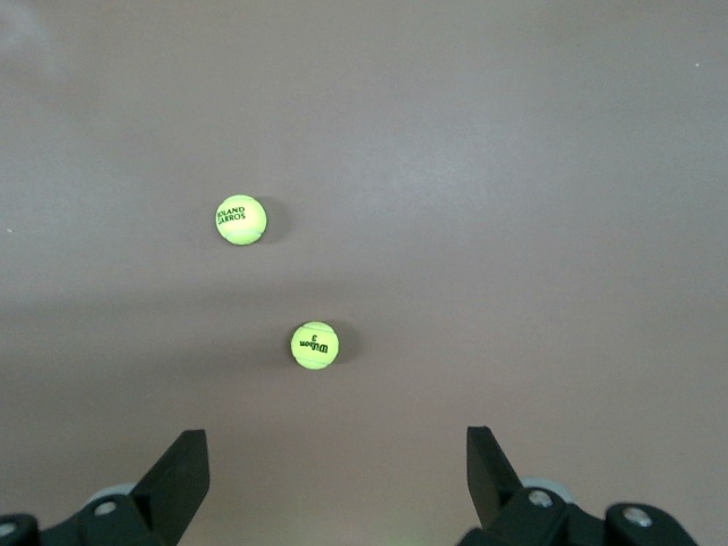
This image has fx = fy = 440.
Q1. How far from the camera would you say the spot at pixel x=631, y=97 is, in cm? Number only.
A1. 63.0

Q2. Could you work out the distance between the spot at pixel x=560, y=241 and the spot at pixel x=282, y=461, in cm? Number only.
A2. 55.0

Q3. depth of the spot at pixel x=17, y=166
In cm, please. Number only.
A3. 63.4

Q4. If you measured straight from the spot at pixel x=105, y=133 to the spot at pixel x=631, y=97 with a ruler, what would you get, in cm? Number only.
A4. 76.3

Q5. In this picture, how far from the camera is the spot at pixel x=316, y=373, in cm? Number only.
A5. 68.2

